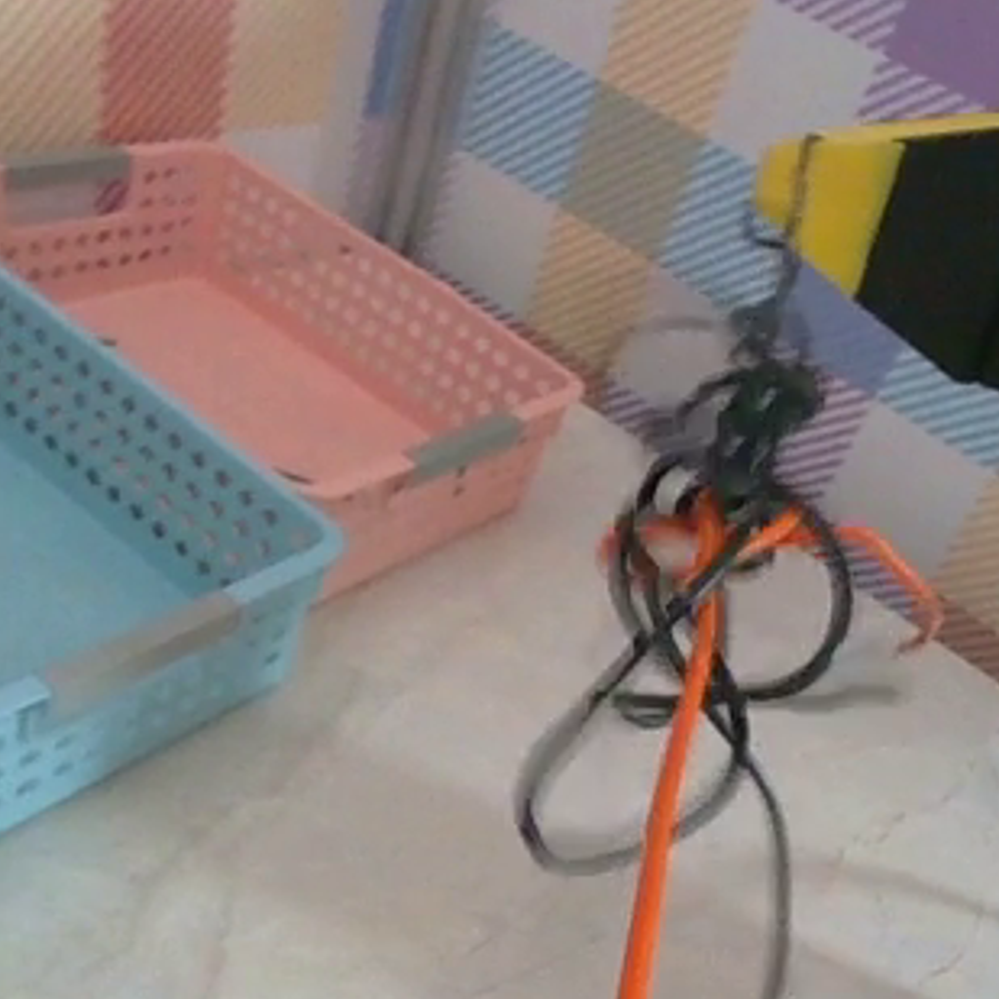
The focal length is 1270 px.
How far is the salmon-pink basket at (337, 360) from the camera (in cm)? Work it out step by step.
Real size ≈ 29.8 cm
Edges: (89, 149), (486, 519)
Size in pixels = √((486 - 89)² + (519 - 149)²) = 543 px
Depth = focal length · real size / size in pixels = 1270 · 29.8 / 543 = 69.7 cm
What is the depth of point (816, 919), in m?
0.546
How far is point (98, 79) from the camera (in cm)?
68.2
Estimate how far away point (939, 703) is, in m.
0.700
